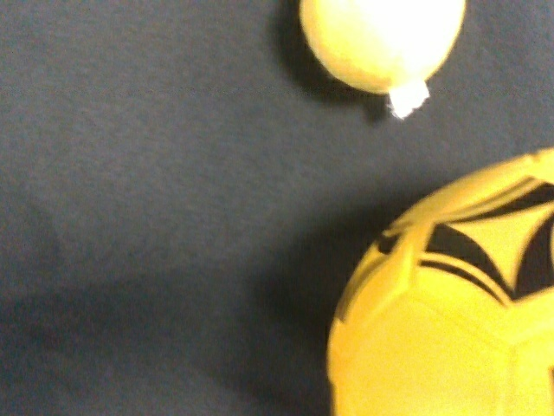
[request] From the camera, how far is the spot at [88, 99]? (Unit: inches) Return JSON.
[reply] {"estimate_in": 10.7}
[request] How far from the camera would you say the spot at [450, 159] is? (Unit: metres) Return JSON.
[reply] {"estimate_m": 0.268}
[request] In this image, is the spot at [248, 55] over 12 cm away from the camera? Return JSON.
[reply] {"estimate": true}
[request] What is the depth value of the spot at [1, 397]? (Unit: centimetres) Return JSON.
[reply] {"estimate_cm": 27.1}
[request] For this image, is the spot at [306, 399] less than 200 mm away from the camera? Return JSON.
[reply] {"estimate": false}
